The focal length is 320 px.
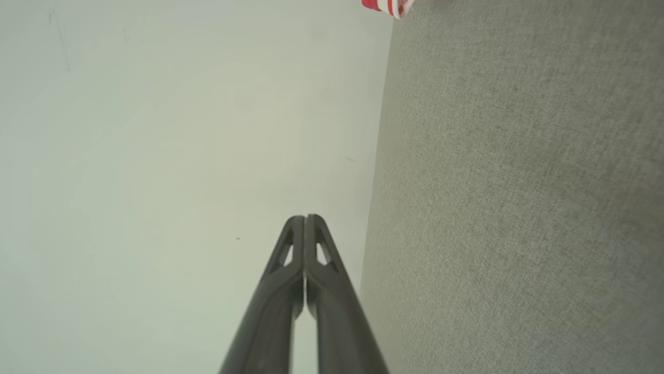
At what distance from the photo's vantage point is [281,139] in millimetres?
517

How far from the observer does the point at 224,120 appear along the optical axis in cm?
49.9

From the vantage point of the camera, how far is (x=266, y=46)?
482mm

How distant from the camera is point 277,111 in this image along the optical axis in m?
0.50

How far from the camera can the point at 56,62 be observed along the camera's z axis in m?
0.43

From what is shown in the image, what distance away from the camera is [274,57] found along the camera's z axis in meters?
0.49

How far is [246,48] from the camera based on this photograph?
0.48 metres

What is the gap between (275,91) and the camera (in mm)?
494

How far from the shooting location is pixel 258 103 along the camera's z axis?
1.617ft
